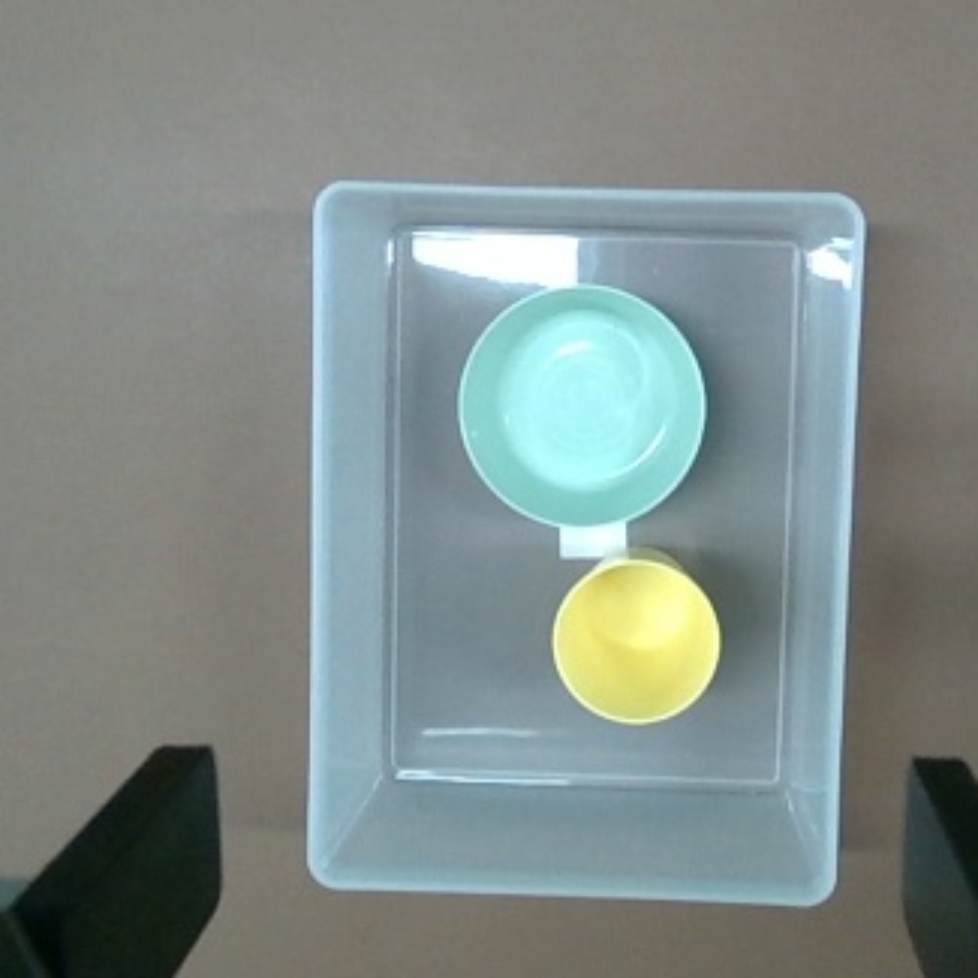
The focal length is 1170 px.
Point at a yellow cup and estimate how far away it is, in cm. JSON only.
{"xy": [639, 639], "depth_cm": 58.3}
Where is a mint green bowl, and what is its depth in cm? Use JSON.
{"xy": [585, 407], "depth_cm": 61.8}
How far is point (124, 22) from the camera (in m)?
0.615
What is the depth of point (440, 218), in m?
0.591
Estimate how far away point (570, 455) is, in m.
0.618
